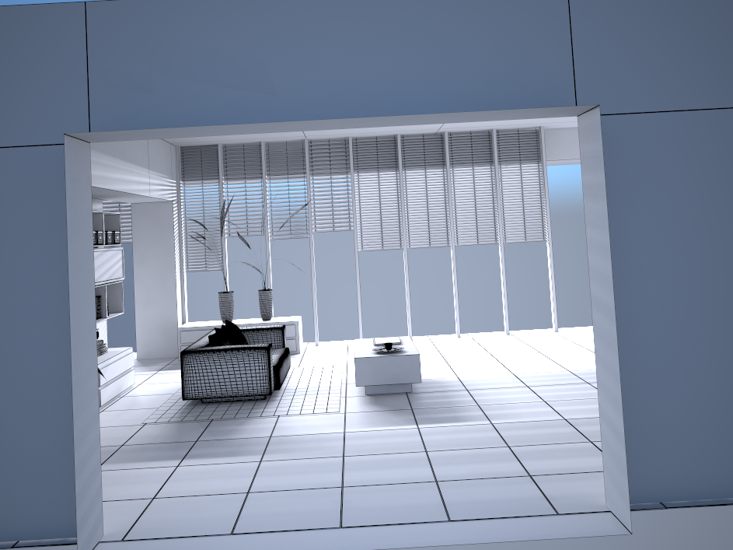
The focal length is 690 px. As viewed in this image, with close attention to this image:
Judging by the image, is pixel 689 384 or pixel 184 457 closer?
pixel 689 384

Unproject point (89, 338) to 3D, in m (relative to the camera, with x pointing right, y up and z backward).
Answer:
(-1.54, -0.35, -3.84)

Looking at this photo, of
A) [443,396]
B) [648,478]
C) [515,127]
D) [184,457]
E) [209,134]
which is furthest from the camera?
[515,127]

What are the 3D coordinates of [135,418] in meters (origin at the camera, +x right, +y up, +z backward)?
(-2.17, -1.33, -6.60)

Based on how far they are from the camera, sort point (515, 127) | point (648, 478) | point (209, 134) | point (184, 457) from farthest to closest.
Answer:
point (515, 127)
point (184, 457)
point (648, 478)
point (209, 134)

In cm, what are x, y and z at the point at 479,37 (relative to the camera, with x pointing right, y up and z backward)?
(66, 138, -389)

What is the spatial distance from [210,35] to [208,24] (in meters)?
0.07

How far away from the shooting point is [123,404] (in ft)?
23.6

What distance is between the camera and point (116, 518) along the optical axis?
4258 millimetres

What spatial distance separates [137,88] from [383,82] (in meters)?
1.43

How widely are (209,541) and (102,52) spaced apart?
9.21 feet

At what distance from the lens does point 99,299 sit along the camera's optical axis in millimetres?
7869

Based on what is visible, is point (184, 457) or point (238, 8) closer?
point (238, 8)

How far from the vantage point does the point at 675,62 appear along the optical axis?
12.9 feet

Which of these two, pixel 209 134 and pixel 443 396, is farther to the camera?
pixel 443 396

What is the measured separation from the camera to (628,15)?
3905 millimetres

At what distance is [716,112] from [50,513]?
14.6 feet

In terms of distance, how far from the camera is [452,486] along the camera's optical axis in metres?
4.48

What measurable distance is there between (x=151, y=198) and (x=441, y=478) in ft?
19.6

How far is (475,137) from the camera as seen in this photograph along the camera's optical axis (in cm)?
1019

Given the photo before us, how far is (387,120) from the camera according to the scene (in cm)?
368

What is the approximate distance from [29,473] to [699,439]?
12.5 ft

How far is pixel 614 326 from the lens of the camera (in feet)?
12.0
